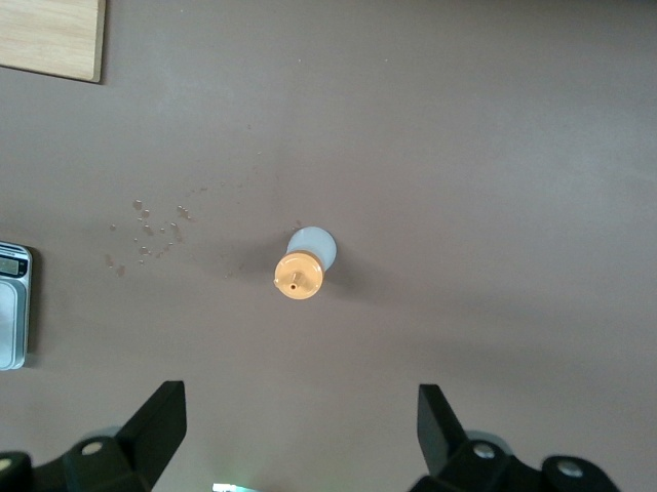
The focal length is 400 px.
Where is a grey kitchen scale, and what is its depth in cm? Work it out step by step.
Location: (14, 256)
Endpoints: (15, 245), (15, 368)
Size in the image = 368 − 245 = 123 px
Real size ≈ 19.4 cm
Depth = focal length × real size ÷ size in the image = 400 × 19.4 ÷ 123 = 63.1 cm
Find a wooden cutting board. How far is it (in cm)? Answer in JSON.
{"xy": [48, 36], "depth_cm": 54.2}
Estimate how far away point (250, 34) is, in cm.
54.3
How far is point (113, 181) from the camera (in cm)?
59.0
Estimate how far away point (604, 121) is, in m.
0.54
